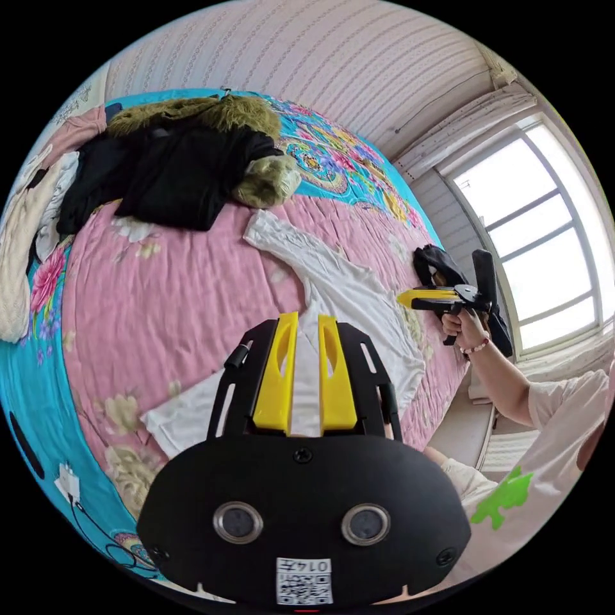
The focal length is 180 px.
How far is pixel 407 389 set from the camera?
42.3 centimetres

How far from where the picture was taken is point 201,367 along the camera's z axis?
0.722ft

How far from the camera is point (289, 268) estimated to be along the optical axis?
1.130 feet

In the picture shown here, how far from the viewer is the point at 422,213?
3.696 feet

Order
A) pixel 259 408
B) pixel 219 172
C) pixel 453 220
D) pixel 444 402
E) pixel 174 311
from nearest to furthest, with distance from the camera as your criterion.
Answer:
pixel 259 408, pixel 174 311, pixel 219 172, pixel 444 402, pixel 453 220

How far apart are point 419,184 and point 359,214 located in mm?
1806

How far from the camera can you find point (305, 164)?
49.9 cm

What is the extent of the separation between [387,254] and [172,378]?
0.66 meters

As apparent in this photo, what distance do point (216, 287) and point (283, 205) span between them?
275 millimetres

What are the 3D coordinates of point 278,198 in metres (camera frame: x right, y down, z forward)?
(-0.064, -0.243, 0.335)

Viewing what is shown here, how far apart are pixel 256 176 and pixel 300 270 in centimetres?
21.9

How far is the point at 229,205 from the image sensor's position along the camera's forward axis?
0.32 m

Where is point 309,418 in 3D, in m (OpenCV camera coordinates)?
(0.000, 0.177, 0.275)

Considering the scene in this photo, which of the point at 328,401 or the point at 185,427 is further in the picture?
the point at 185,427

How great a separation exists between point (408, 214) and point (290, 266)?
40.66 inches

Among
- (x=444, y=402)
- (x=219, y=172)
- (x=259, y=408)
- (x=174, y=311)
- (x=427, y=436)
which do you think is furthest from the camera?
(x=444, y=402)

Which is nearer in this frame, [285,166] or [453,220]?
[285,166]

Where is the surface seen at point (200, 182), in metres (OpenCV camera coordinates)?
(-0.207, -0.248, 0.249)

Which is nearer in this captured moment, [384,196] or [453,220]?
[384,196]

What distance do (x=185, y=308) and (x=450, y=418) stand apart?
2.29 meters

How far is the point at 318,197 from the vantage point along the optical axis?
1.540 feet

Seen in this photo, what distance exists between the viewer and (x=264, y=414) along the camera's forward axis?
0.205ft

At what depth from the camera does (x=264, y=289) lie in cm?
30.5
